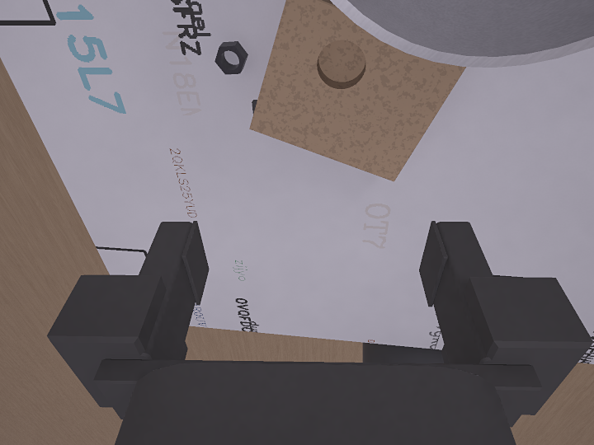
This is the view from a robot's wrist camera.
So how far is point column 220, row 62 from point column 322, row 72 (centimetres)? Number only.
4.8
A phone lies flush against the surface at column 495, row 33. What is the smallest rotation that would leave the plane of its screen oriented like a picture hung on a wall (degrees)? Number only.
5
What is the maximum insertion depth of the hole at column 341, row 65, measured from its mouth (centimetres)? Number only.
0.8
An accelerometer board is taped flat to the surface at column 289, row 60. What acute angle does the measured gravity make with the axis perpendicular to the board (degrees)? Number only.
0
